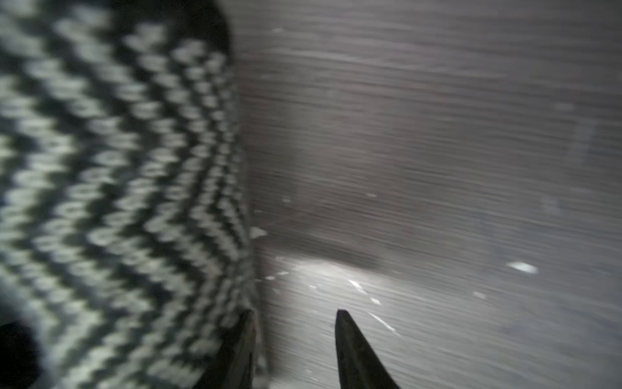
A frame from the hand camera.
Does the fabric at (x=145, y=185) sit on the left-hand side of the gripper in this picture?
yes
Up or down in the image to point at the fabric at (x=145, y=185)?
up
